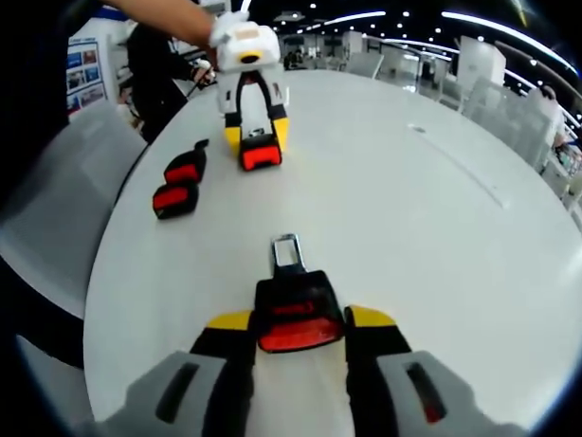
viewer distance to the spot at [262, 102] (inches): 20.6
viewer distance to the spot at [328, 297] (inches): 4.2
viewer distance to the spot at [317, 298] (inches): 4.1
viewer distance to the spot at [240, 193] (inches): 8.7
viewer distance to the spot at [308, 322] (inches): 3.7
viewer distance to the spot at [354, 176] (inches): 9.1
